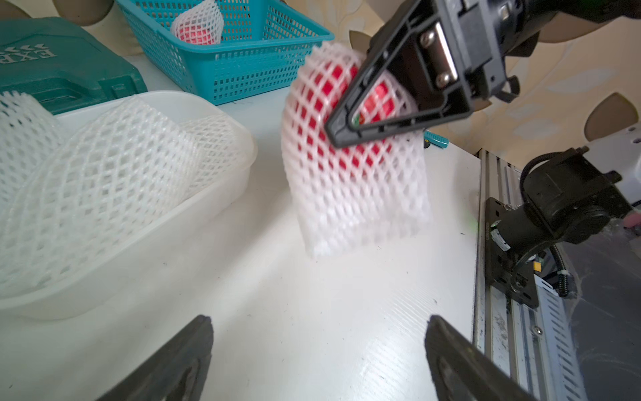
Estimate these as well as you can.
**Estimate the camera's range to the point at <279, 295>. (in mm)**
It's 233 millimetres away.

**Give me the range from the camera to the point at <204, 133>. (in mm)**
254 millimetres.

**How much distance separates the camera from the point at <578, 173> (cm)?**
It's roughly 28.3 centimetres from the lens.

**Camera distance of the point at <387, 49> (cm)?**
Roughly 12.2 centimetres from the viewpoint.

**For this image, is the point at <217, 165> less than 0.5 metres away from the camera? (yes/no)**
Yes

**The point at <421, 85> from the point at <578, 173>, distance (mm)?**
Approximately 307 millimetres.

